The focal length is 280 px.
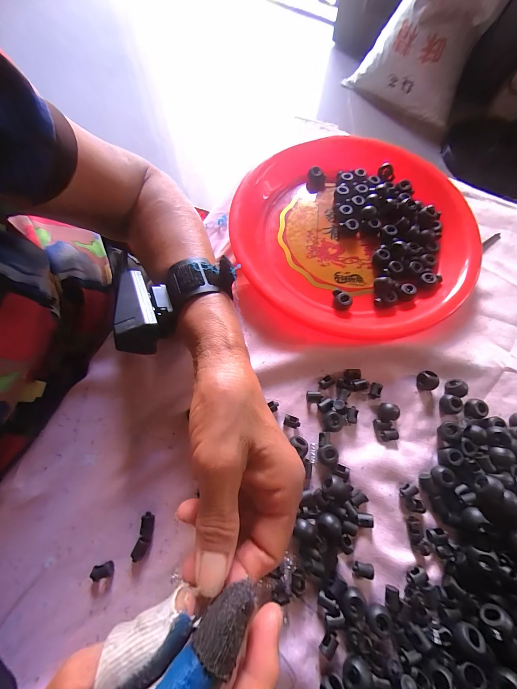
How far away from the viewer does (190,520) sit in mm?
168

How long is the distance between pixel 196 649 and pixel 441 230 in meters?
0.391

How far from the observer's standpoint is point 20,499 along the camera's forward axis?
0.708 feet

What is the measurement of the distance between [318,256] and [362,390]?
15.0cm

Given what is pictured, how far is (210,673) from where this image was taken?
11.5 cm

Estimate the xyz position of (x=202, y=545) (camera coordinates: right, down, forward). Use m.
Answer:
(-0.029, 0.106, 0.145)

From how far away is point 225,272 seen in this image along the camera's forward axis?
213 millimetres

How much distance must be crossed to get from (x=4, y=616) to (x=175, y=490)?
0.136 metres

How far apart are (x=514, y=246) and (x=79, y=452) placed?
1.623ft

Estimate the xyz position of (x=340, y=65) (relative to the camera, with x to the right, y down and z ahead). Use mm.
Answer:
(347, -1181, 1169)

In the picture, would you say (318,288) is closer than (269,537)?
No

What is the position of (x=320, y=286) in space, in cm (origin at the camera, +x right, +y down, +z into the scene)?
(6.7, -6.2, 29.8)

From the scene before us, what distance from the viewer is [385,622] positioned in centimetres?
19.3

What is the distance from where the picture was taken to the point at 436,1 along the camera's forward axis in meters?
0.894

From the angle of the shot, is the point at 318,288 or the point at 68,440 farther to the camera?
the point at 318,288

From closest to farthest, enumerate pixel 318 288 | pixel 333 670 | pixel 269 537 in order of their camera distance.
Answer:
1. pixel 269 537
2. pixel 333 670
3. pixel 318 288

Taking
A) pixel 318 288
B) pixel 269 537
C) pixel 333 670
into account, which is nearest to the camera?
pixel 269 537

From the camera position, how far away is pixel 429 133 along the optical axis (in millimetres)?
1108

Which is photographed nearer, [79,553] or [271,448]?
[271,448]

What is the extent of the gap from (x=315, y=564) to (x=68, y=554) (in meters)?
0.187

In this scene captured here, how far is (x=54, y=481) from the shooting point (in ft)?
0.733

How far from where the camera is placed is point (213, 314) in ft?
0.630

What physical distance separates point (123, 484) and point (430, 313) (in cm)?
31.4
